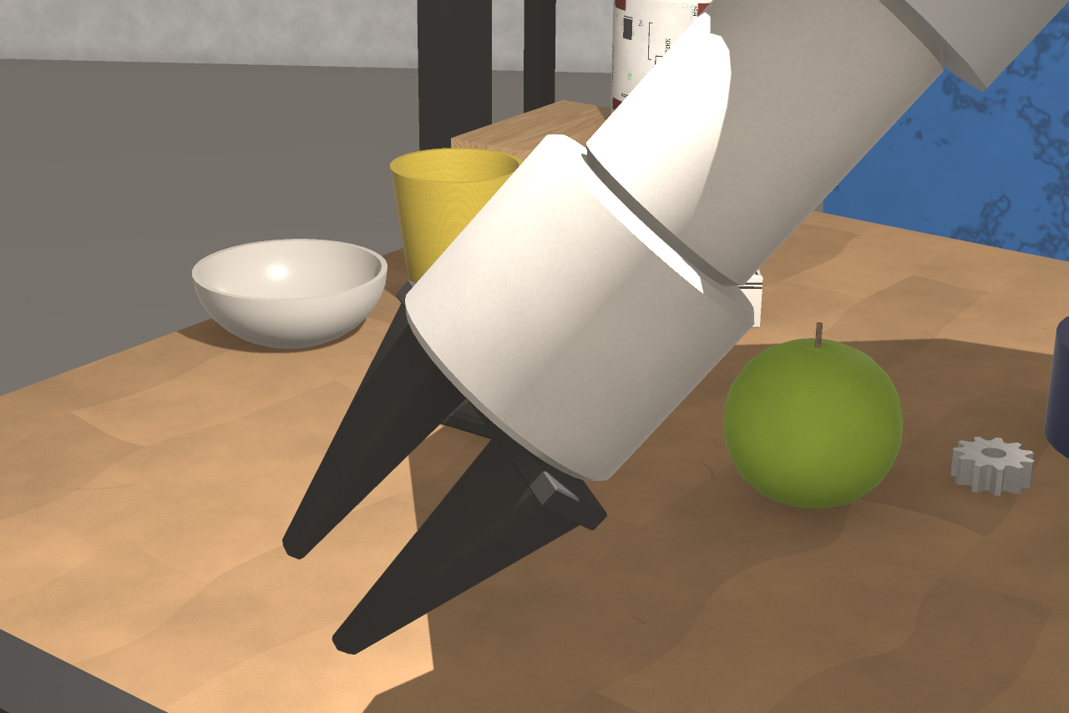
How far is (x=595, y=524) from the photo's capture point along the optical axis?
0.418m

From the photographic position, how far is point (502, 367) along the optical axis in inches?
15.90

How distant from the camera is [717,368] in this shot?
0.850m

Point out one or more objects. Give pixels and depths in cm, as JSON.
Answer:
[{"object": "bowl", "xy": [289, 280], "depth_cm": 92.1}]

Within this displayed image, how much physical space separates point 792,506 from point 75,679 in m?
0.392

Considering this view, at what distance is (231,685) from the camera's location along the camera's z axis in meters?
0.579

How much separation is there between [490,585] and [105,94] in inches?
145.39

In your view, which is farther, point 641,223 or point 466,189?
point 466,189

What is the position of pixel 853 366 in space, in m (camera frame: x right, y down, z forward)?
(0.127, 0.004, 0.681)

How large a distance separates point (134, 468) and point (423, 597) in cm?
34.1

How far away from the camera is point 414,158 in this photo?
36.33 inches

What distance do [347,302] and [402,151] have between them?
111.70 inches

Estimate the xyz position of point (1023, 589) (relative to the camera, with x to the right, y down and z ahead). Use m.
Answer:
(0.184, 0.088, 0.645)

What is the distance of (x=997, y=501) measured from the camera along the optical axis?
714 millimetres

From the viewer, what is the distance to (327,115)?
394.2cm

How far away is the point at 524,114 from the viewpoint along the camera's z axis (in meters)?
1.051
